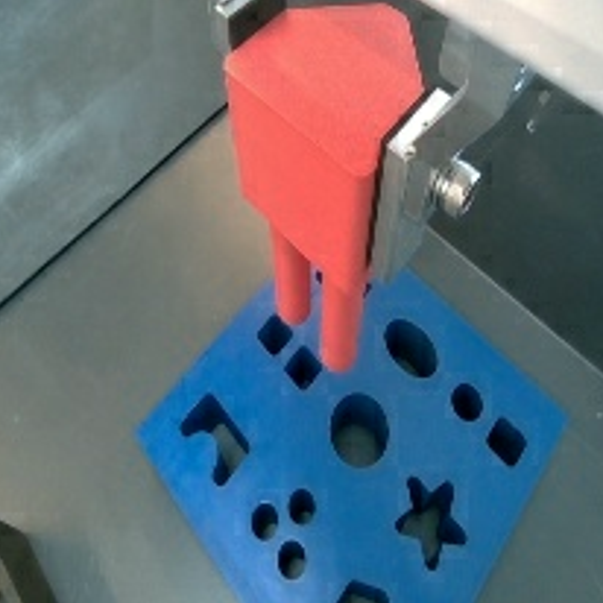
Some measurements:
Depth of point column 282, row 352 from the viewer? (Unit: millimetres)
around 366 millimetres

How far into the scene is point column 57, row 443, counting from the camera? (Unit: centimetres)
around 39.3 centimetres

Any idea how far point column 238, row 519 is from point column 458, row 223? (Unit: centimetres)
around 28.4 centimetres

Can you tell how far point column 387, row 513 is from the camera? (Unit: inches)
around 12.3 inches

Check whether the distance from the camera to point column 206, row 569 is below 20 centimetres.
nope

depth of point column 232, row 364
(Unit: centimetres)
around 36.3 centimetres

